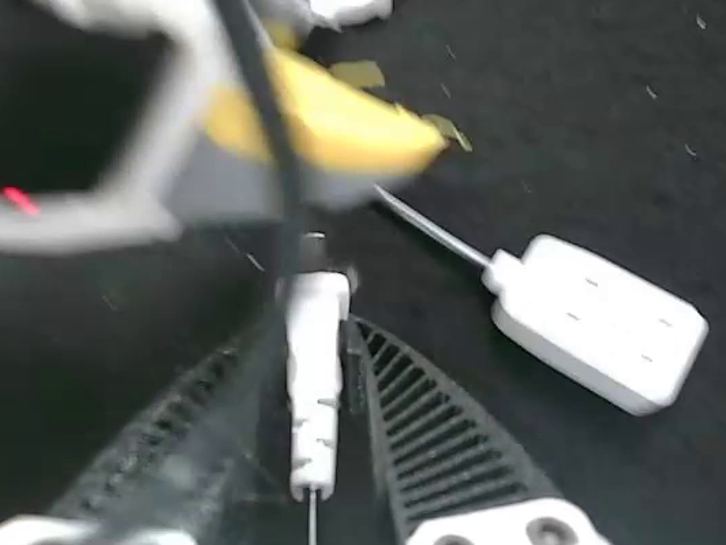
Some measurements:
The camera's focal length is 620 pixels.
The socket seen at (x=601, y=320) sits 16.7 cm from the camera.
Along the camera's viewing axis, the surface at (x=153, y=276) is 19.0 cm out.
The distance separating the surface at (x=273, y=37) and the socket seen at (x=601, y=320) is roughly 11.1 cm.
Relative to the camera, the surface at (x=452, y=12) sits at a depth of 23.1 cm.
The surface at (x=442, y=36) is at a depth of 22.7 cm.
